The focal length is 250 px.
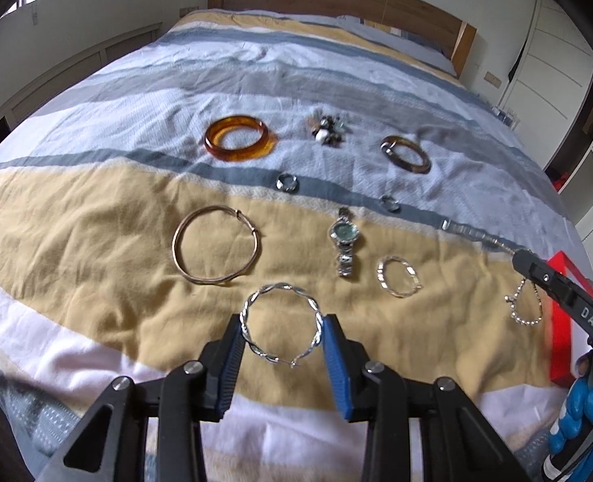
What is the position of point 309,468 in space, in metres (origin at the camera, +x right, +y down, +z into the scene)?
(0.010, 0.128, 0.096)

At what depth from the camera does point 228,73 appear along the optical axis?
1.330ft

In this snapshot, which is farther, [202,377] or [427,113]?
[427,113]

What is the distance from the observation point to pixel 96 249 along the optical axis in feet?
0.50

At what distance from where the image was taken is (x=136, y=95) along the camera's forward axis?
32.6cm

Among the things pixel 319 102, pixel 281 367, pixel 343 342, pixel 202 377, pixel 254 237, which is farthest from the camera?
pixel 319 102

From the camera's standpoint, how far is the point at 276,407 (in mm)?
122

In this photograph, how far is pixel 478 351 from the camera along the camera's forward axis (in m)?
0.15

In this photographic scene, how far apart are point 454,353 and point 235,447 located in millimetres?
172

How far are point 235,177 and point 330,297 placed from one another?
0.470 ft

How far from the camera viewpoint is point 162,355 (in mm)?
127

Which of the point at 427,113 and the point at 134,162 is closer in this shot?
the point at 134,162

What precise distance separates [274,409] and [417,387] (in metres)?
0.09

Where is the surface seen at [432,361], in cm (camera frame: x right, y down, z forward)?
(10.1, 8.7, 14.7)

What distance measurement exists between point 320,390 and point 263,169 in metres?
0.20

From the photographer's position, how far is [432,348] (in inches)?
6.00

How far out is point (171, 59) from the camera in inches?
19.72

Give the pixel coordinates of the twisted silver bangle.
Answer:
[281, 325]

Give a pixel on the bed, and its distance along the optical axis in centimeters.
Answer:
[87,234], 15.6 centimeters
